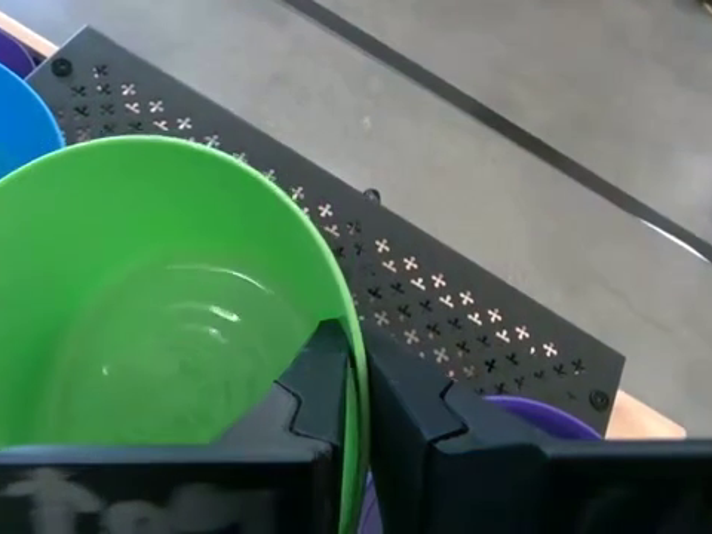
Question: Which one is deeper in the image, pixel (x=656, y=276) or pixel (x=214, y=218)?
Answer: Pixel (x=656, y=276)

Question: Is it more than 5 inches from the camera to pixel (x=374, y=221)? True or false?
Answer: True

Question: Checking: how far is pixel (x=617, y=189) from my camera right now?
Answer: 69.3 inches

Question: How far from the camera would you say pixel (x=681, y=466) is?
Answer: 1.4 inches

